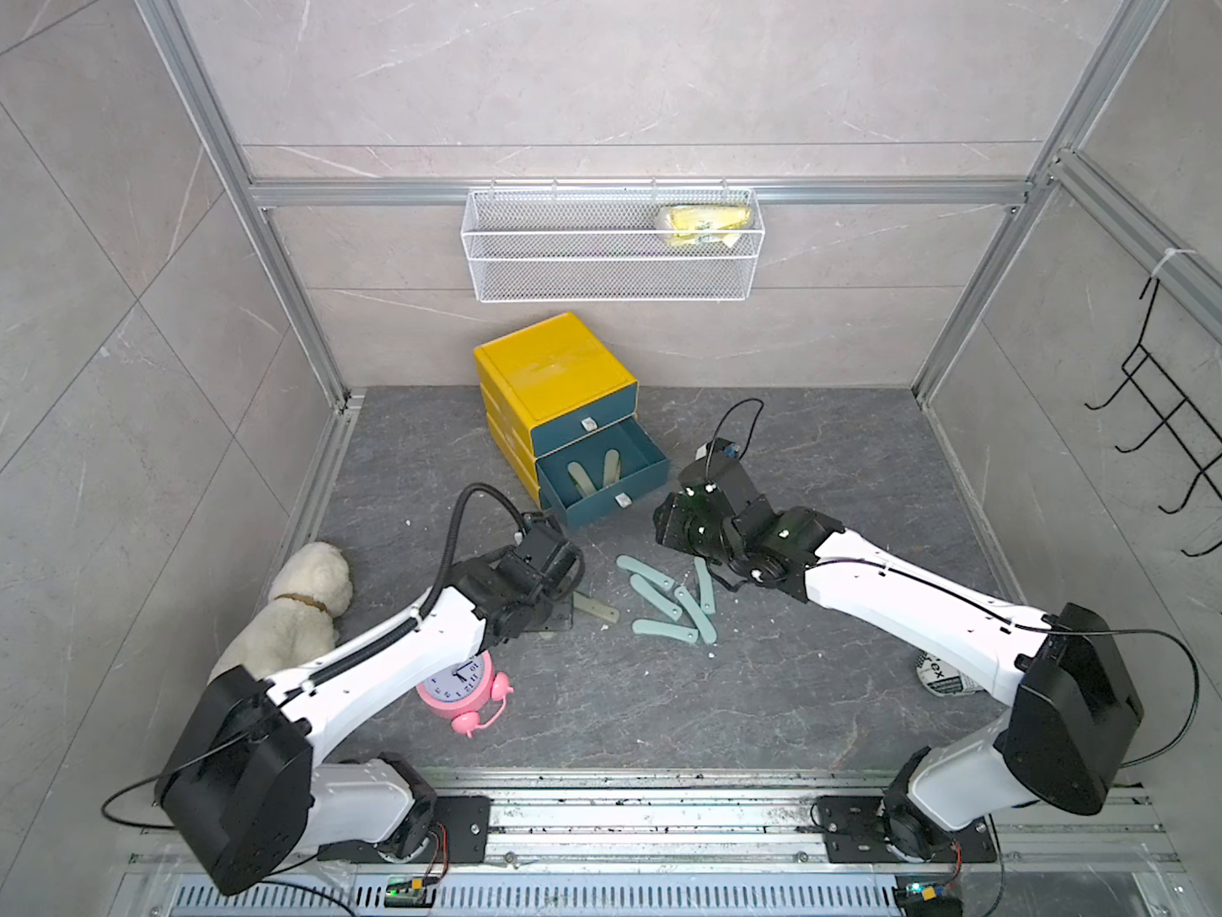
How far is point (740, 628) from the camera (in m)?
0.922
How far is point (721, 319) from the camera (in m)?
1.130
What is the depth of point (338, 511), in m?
1.062
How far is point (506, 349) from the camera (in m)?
0.987
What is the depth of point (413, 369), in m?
1.228
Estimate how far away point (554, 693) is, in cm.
86.0
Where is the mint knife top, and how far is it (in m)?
(644, 571), 0.976 m
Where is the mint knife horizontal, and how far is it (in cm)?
(660, 629), 91.4 cm
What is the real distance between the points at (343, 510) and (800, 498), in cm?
79.3
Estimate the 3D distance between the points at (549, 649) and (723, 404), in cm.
58.5
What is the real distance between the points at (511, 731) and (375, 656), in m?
0.407
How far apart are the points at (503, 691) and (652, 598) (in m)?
0.256
